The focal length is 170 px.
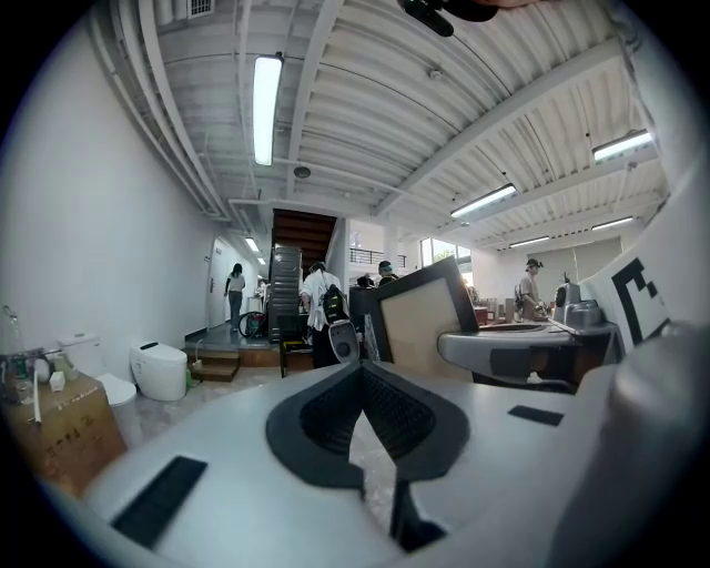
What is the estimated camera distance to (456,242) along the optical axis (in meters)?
4.049

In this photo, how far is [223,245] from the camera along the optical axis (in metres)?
3.200

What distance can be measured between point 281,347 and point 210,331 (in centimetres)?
217.5

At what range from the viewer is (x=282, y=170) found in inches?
77.97

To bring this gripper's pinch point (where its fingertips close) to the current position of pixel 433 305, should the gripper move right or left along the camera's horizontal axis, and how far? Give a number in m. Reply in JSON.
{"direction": "right", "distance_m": 0.062}

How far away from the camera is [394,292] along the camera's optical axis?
0.572 feet

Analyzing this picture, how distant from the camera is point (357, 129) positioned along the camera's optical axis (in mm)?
1423

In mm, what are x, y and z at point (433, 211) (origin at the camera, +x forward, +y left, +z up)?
(3111, -1515, 1415)

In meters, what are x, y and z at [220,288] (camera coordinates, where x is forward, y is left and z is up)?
(3.175, 3.163, -0.195)

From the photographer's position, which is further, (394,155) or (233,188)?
(233,188)

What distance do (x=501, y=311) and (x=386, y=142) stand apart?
245.51 inches

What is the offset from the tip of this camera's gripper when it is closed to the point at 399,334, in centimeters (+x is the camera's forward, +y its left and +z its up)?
(5.7, -3.5, -0.3)

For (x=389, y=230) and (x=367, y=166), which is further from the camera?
(x=389, y=230)

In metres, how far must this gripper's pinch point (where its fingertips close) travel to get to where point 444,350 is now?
0.069

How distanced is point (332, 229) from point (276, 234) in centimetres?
115.5

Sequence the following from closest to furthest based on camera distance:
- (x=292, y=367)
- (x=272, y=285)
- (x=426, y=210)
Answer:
(x=292, y=367), (x=272, y=285), (x=426, y=210)

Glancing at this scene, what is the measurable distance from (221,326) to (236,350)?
1818mm

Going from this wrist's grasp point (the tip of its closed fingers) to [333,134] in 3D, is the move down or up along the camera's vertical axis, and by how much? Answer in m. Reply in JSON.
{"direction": "up", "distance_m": 1.659}

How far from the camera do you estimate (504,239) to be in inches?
145.02

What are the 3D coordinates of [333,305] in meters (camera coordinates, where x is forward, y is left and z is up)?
(1.718, 0.266, -0.263)

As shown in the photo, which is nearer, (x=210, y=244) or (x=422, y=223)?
(x=210, y=244)

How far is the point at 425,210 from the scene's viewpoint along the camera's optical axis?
3090 millimetres

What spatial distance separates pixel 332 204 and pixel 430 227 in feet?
7.866

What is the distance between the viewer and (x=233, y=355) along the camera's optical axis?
6.262ft

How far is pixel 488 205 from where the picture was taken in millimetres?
2606

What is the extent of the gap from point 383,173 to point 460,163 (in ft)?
3.576

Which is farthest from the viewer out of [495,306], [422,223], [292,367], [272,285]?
[495,306]
